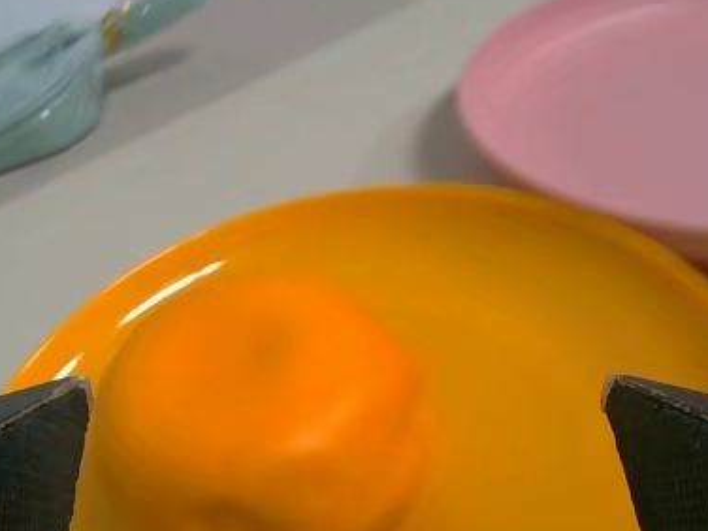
I need the actual distance from the spot at pixel (x=232, y=223) to the spot at pixel (x=275, y=130), not the on-screen one. (Unit: mm) Number only. -> 107
From where the camera sits, does the fruit seen at (x=264, y=432) lie nearer than the spot at pixel (x=38, y=6)? -> Yes.
I want to know how far the spot at pixel (x=232, y=223) is from the camera. (Unit: mm) Number only. -> 256
How far back from the lens is the spot at pixel (x=305, y=398), in mm? Number only. -> 145
